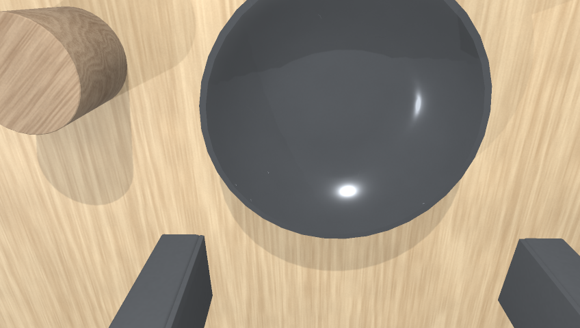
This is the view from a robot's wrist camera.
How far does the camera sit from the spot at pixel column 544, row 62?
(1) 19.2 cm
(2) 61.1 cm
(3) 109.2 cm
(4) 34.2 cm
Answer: (1) 19.2 cm
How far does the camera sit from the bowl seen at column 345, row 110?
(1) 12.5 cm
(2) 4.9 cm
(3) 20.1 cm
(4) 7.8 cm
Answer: (3) 20.1 cm
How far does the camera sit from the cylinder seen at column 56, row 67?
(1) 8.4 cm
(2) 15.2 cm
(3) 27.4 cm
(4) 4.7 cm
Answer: (2) 15.2 cm
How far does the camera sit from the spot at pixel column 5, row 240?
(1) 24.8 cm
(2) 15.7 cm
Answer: (1) 24.8 cm
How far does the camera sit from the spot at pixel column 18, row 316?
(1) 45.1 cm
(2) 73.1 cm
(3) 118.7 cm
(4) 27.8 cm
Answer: (4) 27.8 cm
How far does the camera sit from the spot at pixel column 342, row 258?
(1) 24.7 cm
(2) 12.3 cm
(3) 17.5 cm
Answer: (1) 24.7 cm
